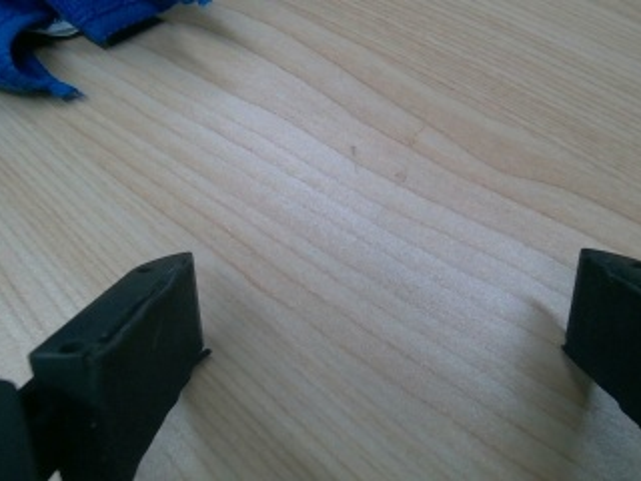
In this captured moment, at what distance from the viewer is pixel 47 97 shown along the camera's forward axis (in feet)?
0.47

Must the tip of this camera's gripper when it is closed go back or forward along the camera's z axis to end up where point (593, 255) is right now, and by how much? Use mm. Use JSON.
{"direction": "back", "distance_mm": 34}

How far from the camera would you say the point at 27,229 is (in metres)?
0.12

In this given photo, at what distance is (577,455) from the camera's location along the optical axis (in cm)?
8.6

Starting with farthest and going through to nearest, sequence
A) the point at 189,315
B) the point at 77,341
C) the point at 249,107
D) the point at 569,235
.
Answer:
the point at 249,107, the point at 569,235, the point at 189,315, the point at 77,341

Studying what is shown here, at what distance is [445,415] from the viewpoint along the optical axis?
0.09 meters

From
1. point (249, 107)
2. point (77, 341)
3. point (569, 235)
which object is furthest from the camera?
point (249, 107)

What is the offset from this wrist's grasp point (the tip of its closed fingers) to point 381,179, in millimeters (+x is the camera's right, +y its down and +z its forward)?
(1, -24, 9)

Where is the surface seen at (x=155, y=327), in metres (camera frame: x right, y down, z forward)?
(-0.026, 0.014, 0.070)

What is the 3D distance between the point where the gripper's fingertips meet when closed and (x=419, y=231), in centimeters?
1.3

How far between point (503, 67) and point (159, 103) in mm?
112

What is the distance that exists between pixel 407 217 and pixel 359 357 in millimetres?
39

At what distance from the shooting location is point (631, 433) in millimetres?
87

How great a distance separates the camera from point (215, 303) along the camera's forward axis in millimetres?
106

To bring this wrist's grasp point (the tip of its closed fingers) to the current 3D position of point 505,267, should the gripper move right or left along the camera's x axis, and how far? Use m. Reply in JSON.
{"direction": "right", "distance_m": 0.031}

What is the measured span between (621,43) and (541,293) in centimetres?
10.4

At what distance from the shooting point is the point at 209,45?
0.496ft

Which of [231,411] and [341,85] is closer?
[231,411]

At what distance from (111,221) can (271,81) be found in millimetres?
65

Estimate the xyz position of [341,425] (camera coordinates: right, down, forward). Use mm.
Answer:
(5, 39, 92)

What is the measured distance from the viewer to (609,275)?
7.2 cm

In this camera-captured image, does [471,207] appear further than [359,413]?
Yes

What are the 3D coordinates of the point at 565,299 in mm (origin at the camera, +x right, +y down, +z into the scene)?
(60, 14, 102)

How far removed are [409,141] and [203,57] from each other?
0.250 ft

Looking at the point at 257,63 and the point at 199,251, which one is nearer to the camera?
the point at 199,251

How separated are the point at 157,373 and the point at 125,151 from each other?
0.269ft

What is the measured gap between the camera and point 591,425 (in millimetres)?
89
